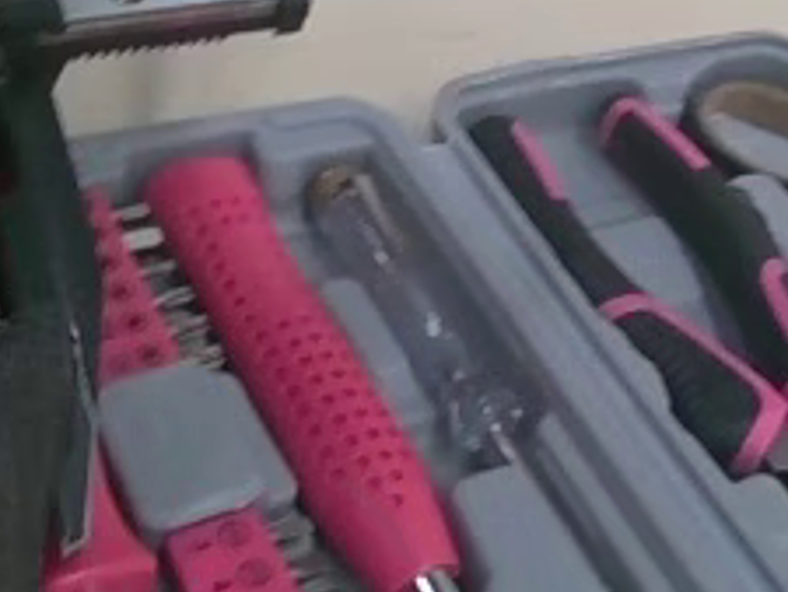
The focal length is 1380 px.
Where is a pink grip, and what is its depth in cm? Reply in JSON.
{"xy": [362, 478], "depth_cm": 23.2}
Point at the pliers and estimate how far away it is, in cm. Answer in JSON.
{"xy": [782, 408], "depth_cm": 26.8}
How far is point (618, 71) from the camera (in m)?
0.34
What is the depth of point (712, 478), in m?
0.26
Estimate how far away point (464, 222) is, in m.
0.28
